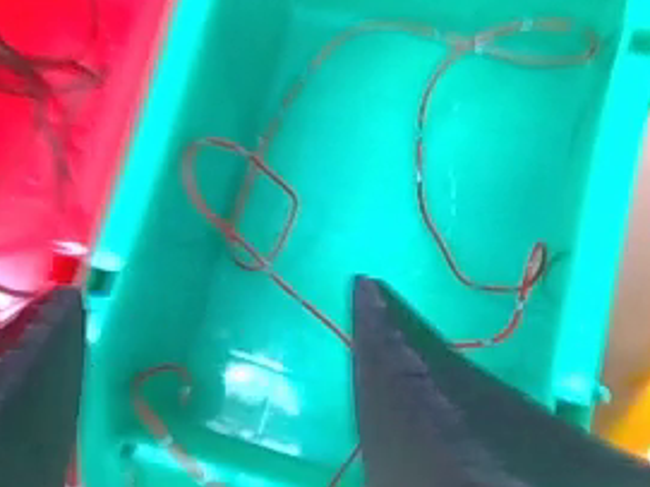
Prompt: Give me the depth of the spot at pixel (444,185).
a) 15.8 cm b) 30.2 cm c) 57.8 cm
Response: b

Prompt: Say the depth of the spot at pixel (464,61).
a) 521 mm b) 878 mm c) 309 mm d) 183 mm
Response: c

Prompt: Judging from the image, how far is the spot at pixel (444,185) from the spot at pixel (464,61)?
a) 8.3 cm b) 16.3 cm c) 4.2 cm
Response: c

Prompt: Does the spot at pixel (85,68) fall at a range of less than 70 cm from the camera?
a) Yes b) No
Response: a

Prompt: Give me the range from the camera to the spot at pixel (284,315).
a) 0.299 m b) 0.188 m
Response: a

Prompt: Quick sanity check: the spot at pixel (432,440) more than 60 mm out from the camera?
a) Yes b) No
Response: a

